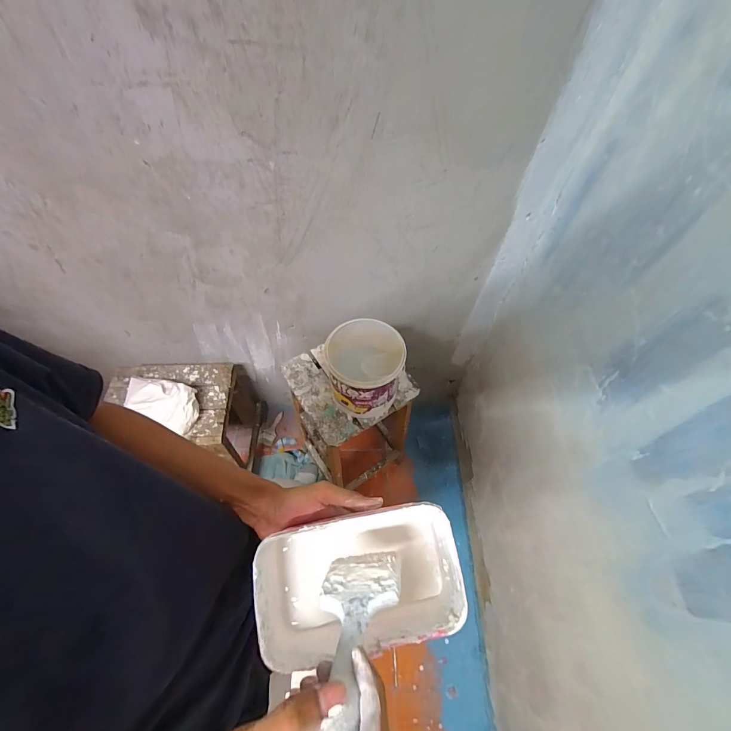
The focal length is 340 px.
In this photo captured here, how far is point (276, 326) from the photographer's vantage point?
1.158m

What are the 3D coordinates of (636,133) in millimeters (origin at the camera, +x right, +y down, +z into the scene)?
(438, -376, 556)

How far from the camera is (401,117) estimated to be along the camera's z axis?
63.6 centimetres

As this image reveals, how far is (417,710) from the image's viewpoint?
1.103m

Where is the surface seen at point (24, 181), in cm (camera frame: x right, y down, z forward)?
(-73.6, -39.6, 74.1)

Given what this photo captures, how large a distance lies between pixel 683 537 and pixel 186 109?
1073 mm

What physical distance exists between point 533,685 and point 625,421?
75.2 cm

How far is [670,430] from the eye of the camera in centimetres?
49.5

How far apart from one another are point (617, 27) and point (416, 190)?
380 mm

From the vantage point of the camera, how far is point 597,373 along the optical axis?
0.643m

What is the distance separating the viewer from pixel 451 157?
0.696 meters

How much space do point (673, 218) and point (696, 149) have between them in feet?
0.280

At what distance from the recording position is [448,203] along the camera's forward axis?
78.1cm

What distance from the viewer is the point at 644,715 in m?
0.536

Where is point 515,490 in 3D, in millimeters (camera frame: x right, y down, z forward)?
(412, 343, 942)

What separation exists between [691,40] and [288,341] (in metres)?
1.107

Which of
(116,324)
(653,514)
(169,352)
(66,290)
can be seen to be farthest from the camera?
(169,352)

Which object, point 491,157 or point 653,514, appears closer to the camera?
point 653,514

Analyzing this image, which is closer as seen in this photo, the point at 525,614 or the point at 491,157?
the point at 491,157

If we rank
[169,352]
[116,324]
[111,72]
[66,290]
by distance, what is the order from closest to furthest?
[111,72]
[66,290]
[116,324]
[169,352]

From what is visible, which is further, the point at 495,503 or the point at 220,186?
the point at 495,503

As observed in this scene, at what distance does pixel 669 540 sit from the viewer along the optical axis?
49.3 cm

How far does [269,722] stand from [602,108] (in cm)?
90.8
